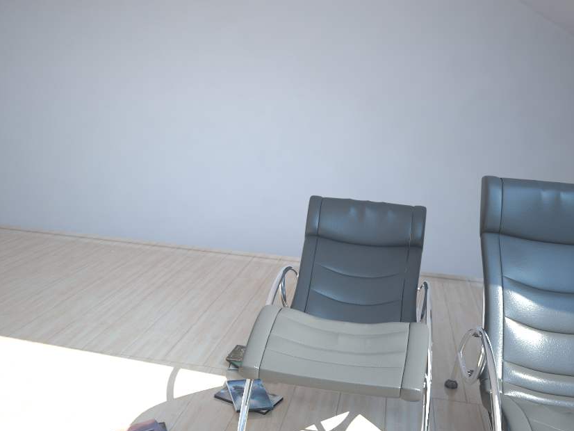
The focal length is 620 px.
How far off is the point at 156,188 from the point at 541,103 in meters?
3.56

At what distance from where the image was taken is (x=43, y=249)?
5.69 m

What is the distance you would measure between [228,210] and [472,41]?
104 inches

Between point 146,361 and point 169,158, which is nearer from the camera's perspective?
point 146,361

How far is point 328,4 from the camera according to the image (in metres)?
5.29

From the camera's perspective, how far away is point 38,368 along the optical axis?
3.48 metres

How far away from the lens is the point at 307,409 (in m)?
3.20

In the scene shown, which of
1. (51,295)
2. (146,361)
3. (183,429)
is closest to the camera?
(183,429)

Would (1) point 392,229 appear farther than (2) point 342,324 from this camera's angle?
Yes

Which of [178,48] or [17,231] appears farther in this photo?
[17,231]

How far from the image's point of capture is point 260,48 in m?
5.48

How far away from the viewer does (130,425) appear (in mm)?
2976

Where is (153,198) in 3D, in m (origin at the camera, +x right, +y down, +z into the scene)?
(-1.27, -0.16, 5.95)

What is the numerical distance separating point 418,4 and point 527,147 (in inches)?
60.4

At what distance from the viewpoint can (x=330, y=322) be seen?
2.55 metres

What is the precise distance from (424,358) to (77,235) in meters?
4.71

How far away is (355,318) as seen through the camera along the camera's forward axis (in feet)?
11.0

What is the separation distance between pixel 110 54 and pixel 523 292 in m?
4.38

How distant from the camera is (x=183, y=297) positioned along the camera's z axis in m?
4.69

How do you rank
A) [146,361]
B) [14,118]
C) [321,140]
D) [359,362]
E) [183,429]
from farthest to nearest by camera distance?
[14,118] → [321,140] → [146,361] → [183,429] → [359,362]

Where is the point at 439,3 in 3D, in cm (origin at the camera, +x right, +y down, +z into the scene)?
(129, -179, 512)

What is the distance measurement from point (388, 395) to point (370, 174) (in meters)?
3.62

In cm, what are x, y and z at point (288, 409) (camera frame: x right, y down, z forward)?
(1, 100, 319)
